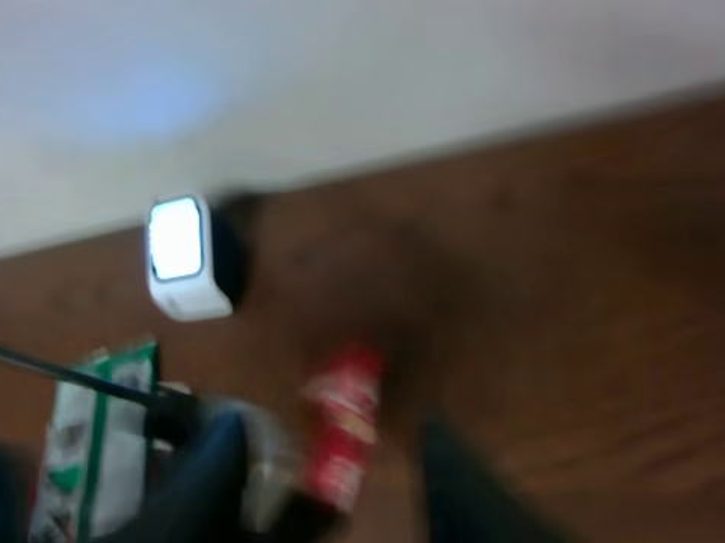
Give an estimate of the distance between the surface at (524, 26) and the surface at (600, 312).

around 10.0 in

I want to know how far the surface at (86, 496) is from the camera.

around 18.9 in

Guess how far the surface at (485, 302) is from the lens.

around 18.3 in

